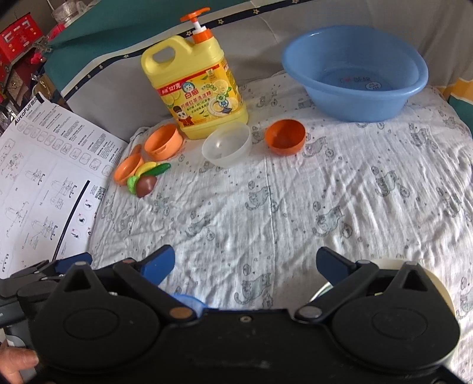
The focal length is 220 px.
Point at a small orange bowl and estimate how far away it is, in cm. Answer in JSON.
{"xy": [284, 138], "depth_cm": 36.1}
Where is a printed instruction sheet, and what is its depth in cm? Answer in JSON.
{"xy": [58, 160], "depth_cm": 48.4}
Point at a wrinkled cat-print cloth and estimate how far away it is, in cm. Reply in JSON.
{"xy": [388, 188], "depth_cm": 25.4}
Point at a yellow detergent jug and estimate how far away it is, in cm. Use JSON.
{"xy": [196, 86], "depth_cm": 35.4}
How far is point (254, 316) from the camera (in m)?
0.055
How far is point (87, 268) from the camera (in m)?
0.069
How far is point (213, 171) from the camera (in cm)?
38.9
